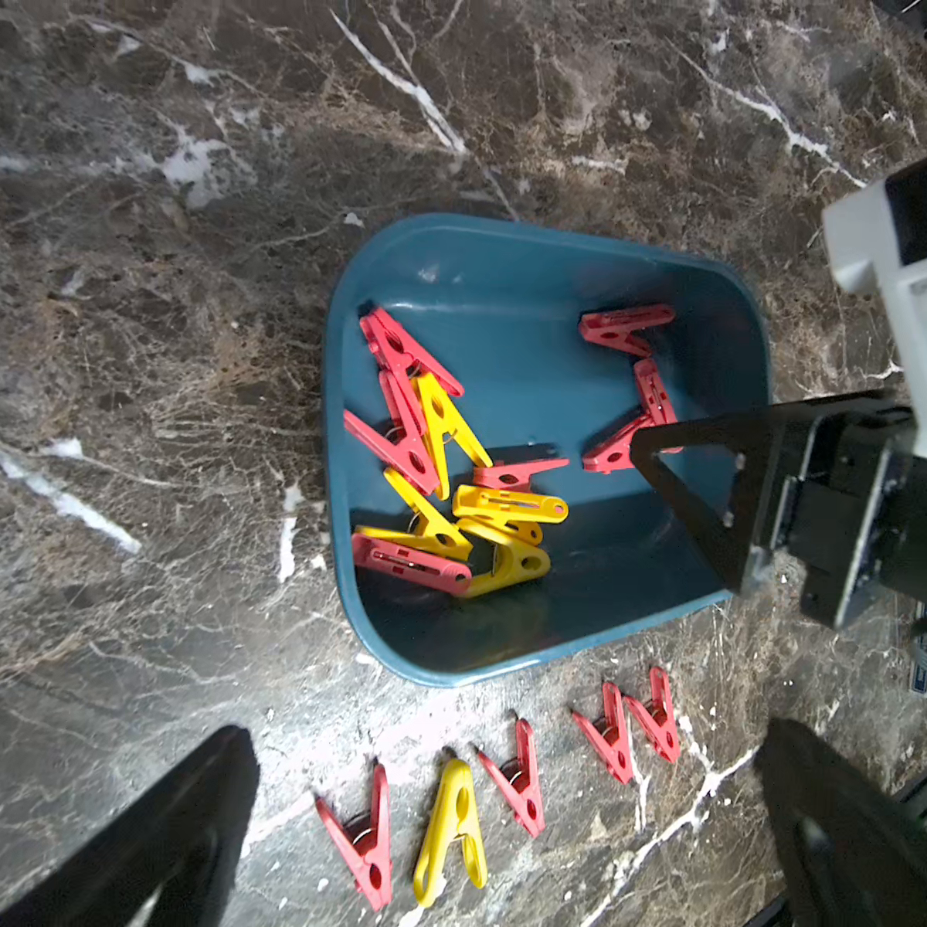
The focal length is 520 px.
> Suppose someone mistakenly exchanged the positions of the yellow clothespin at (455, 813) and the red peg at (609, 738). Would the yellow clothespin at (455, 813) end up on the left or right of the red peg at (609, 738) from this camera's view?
Right
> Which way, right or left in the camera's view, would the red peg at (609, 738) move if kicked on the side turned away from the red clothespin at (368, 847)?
Left
